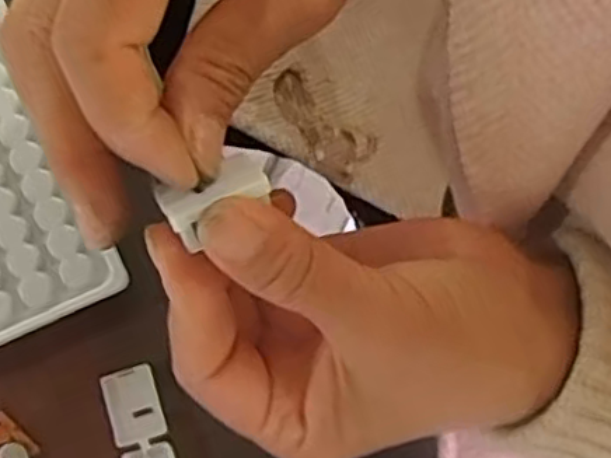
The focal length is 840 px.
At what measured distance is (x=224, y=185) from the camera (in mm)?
210

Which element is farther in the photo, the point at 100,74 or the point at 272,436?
the point at 272,436

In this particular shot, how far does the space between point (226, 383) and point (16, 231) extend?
121 mm

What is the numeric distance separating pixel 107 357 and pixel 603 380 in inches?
7.10

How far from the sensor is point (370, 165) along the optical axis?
398mm

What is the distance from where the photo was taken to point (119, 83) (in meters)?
0.186

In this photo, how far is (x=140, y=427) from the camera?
0.313m

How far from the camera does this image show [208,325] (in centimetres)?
21.9

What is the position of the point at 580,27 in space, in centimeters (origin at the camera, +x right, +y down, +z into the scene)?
(6.6, -4.9, 20.6)

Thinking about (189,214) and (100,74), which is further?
(189,214)

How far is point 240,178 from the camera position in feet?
0.694

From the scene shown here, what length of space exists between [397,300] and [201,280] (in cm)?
5.0

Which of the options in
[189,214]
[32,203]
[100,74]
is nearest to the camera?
[100,74]

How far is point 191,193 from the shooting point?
0.212m

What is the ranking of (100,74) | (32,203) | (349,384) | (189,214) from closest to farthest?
(100,74), (189,214), (349,384), (32,203)

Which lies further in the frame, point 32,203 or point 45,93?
point 32,203

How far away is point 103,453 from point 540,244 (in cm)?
17.9

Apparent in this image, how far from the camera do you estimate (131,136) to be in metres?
0.192

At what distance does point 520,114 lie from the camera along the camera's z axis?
0.235 m

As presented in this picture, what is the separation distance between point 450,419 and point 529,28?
0.351ft

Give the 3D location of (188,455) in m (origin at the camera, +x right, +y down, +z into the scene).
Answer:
(-0.044, 0.086, 0.315)

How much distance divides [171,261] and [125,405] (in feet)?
0.407

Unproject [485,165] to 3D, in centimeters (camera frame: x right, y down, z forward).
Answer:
(5.3, -1.9, 25.3)
